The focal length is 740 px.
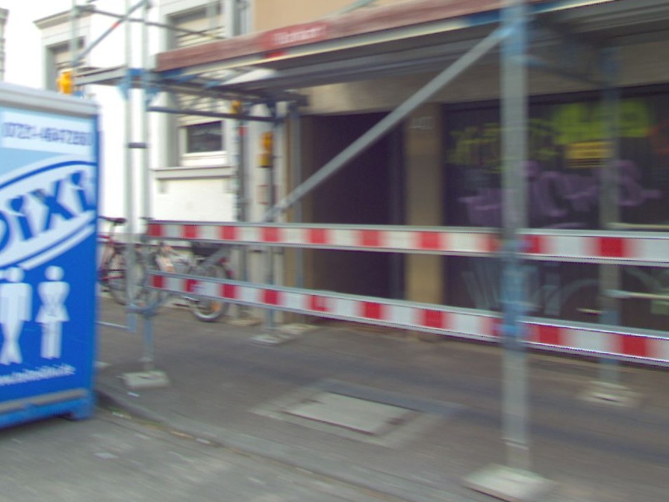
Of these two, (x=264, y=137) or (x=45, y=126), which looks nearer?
(x=45, y=126)

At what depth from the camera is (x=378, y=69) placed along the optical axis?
5.74 metres

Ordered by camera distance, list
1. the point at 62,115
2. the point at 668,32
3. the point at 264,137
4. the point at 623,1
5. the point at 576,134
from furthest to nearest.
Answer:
1. the point at 264,137
2. the point at 576,134
3. the point at 62,115
4. the point at 668,32
5. the point at 623,1

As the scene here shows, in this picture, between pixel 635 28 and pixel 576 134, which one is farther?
pixel 576 134

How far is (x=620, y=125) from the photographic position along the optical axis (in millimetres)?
5778

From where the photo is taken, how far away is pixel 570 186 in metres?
6.08

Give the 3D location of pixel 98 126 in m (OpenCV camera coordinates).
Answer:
(-1.68, -0.85, 5.12)

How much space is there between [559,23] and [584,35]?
427 millimetres

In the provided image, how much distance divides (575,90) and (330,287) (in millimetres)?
3137

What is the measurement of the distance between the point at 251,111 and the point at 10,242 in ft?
11.4

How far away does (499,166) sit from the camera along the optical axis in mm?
6404

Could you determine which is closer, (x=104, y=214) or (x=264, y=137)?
(x=104, y=214)

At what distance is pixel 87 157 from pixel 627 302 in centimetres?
413

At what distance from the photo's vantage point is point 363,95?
7095 millimetres

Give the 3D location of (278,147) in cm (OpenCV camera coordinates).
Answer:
(-57, -103, 754)

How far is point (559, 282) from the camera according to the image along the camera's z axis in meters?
6.15

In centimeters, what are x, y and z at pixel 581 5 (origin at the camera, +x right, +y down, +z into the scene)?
(131, -127, 397)

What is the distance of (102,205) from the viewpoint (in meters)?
5.19

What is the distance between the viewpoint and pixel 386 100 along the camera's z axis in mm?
6929

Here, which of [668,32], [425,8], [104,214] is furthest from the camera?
[104,214]

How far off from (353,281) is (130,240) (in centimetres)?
315

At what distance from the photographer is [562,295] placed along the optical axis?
623cm

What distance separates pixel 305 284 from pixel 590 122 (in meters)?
3.13
